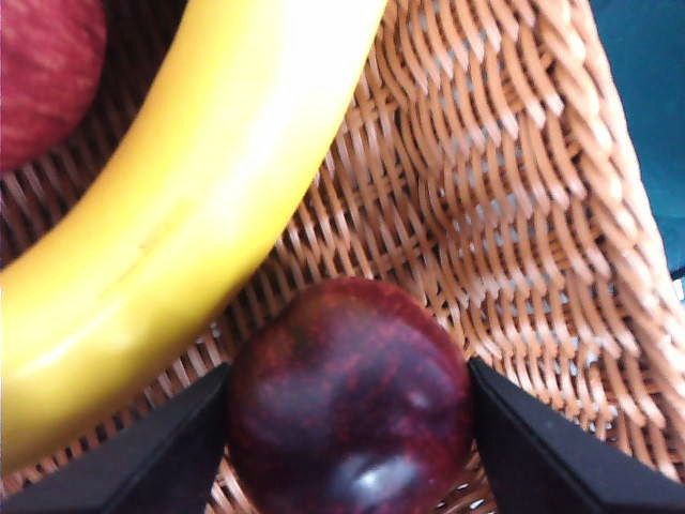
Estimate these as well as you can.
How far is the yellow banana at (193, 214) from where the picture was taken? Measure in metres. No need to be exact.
approximately 0.10 metres
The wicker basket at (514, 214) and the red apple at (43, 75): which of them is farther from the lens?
the wicker basket
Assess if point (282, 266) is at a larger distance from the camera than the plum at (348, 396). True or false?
true
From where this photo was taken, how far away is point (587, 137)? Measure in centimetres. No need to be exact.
approximately 11 centimetres
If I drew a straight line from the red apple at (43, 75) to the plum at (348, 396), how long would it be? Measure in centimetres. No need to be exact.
approximately 9 centimetres
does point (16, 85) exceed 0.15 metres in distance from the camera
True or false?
false
